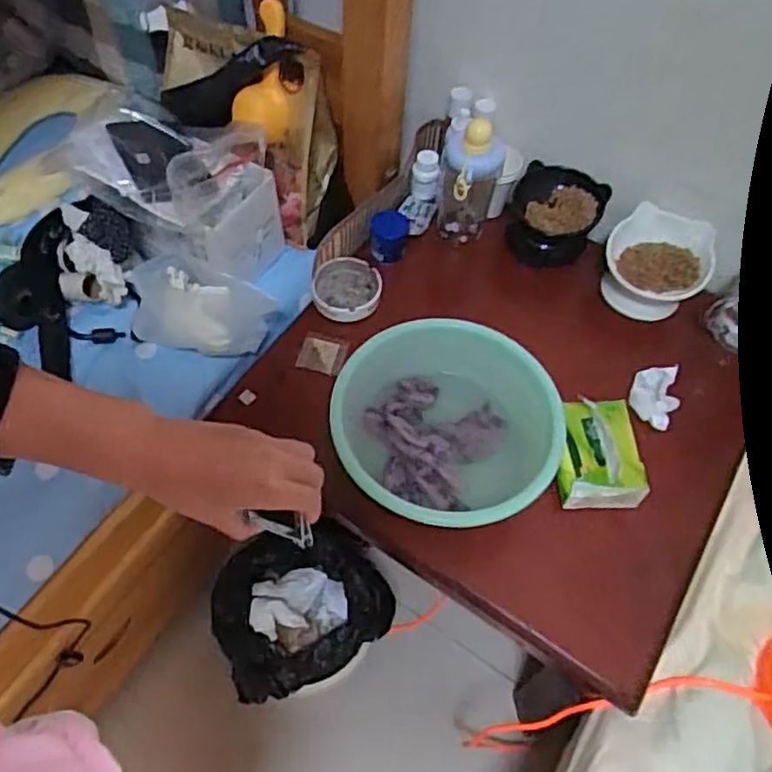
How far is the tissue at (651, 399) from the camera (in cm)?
86.3
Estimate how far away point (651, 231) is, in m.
0.895
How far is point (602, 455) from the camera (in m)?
0.768
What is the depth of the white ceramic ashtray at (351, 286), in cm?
96.9
